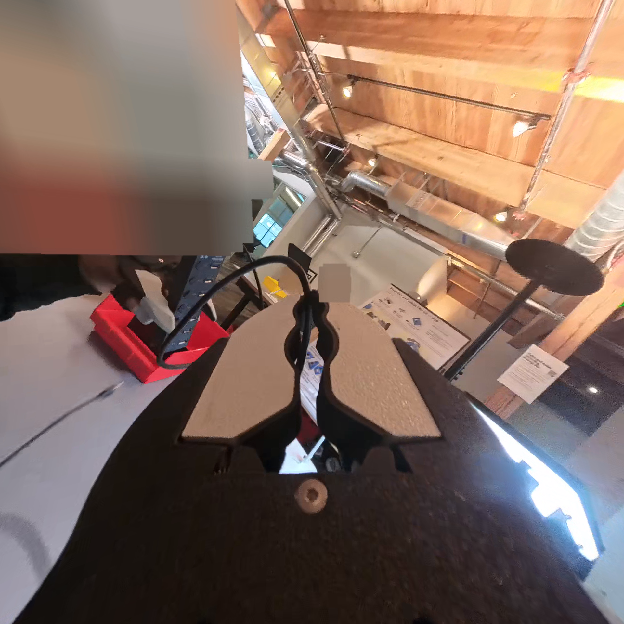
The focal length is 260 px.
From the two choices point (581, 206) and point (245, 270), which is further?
point (581, 206)

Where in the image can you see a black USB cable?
[236, 273]

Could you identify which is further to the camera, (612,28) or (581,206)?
(581,206)

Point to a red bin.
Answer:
[141, 354]

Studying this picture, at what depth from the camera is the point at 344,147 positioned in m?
3.944

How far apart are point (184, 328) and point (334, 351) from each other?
0.333 meters

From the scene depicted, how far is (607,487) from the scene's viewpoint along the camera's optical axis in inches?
137.95

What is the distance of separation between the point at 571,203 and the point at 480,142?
3.673 ft

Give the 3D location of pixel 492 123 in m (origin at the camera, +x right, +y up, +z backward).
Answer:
(1.808, 1.886, -2.621)

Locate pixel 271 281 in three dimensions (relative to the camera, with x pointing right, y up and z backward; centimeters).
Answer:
(-43.8, 32.6, -283.6)

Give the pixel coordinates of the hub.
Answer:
(194, 304)

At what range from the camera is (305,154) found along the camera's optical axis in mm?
4553

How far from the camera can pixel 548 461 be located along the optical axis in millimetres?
370

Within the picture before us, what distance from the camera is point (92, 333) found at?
0.588 meters

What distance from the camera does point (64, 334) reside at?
0.534m

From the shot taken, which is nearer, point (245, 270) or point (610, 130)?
point (245, 270)

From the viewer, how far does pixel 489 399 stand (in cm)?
233.2

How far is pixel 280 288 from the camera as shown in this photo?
265.5 centimetres

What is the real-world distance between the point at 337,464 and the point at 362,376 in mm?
922

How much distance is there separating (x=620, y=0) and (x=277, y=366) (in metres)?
2.889
